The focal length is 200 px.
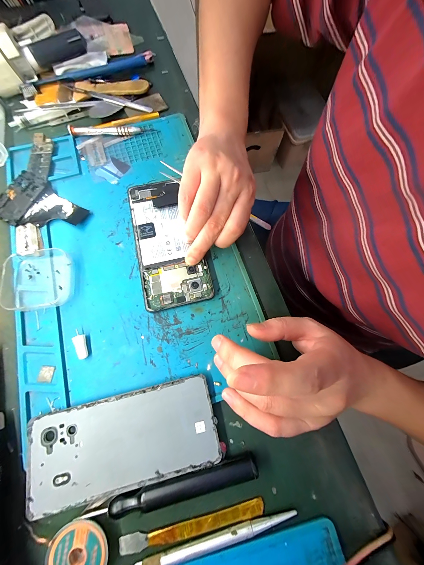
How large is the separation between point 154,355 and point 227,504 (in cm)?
13.9

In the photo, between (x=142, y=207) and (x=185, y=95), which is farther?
(x=185, y=95)

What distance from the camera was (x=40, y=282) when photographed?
217 mm

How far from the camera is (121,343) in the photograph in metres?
0.206

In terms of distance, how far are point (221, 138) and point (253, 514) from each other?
0.344 metres

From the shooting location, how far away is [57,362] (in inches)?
7.77

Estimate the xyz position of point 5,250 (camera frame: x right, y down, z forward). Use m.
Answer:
(-0.240, -0.037, 0.232)

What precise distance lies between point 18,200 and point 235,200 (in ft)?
0.862

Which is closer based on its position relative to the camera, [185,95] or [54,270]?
[54,270]

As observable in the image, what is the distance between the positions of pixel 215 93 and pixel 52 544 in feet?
1.396

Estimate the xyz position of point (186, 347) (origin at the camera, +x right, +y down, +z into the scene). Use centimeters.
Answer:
(-2.6, 6.7, 20.7)

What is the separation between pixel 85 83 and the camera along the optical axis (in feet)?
0.988

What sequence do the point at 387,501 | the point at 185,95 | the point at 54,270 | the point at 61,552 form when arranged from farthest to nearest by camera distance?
the point at 387,501 → the point at 185,95 → the point at 54,270 → the point at 61,552

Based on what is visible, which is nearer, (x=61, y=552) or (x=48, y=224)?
(x=61, y=552)

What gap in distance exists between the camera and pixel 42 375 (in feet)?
0.634

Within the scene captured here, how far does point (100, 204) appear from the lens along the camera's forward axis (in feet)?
0.832

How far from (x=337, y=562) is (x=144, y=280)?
0.288 meters

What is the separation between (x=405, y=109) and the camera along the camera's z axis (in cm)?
16.4

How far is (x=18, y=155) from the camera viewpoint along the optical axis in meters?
0.270

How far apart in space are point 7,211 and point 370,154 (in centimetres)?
40.3

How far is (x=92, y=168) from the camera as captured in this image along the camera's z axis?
10.49 inches

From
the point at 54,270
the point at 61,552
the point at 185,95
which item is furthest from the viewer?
the point at 185,95

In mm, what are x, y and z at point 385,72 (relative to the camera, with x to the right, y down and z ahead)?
(152, -185, 177)
